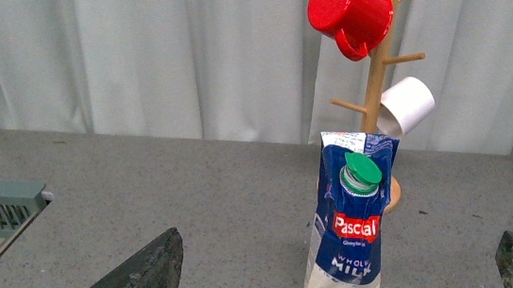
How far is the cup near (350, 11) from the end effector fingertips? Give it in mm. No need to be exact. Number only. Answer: 340
